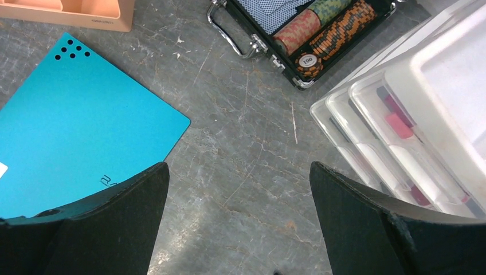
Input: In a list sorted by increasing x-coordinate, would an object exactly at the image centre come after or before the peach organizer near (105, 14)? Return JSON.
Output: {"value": "after"}
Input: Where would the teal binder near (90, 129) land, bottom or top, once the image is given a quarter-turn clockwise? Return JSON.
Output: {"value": "top"}
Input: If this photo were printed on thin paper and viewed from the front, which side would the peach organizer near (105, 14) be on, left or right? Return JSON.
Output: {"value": "left"}
